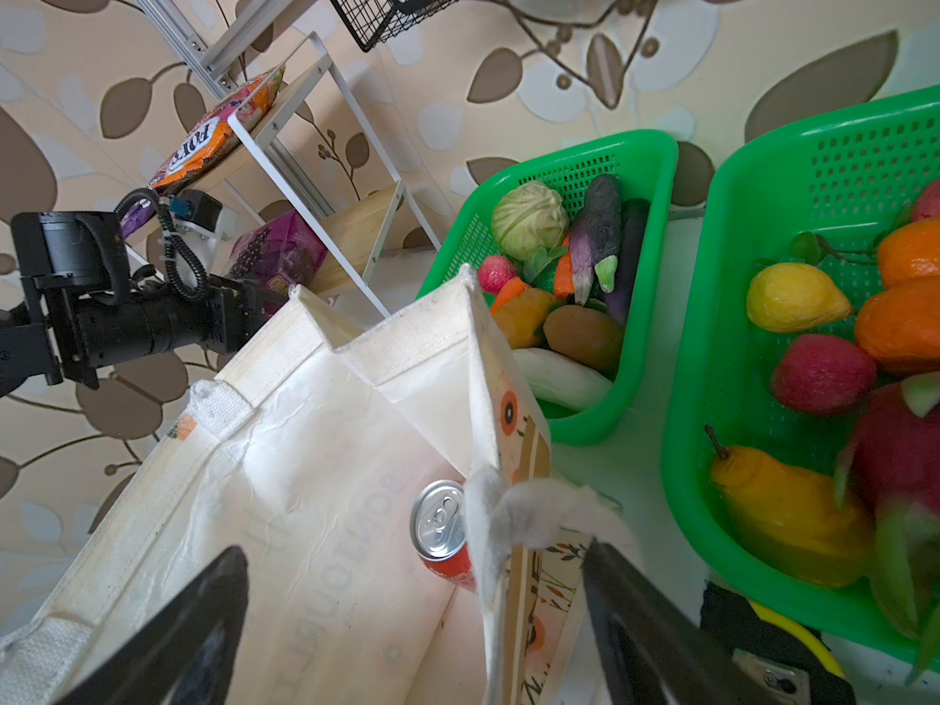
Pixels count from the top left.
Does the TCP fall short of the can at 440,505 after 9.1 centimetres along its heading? yes
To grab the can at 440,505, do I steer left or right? right
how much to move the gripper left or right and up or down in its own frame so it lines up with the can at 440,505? right by 2.0 centimetres; down by 14.8 centimetres
